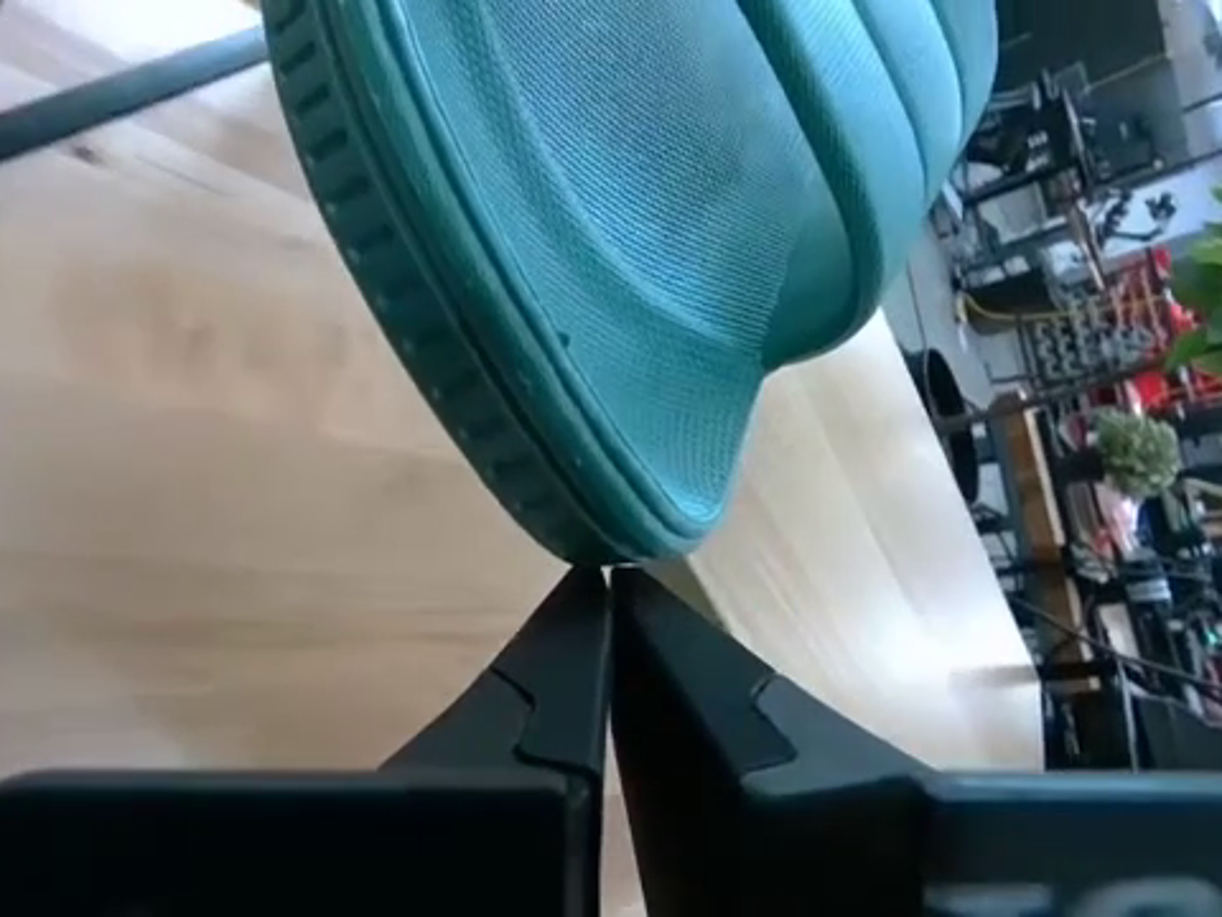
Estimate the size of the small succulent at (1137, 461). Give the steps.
True size: about 18.0 cm
Endpoints: (1137, 416), (1137, 497)
Size in the image = 497 - 416 = 81 px
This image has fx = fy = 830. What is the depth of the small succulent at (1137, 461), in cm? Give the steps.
Distance = focal length * true size / size in the image = 830 * 18.0 / 81 = 184.4 cm
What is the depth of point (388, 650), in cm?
28.5
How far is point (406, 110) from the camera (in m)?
0.084
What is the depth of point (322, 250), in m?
0.304
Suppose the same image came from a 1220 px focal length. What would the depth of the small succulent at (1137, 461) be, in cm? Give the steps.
Distance = focal length * true size / size in the image = 1220 * 18.0 / 81 = 271.1 cm
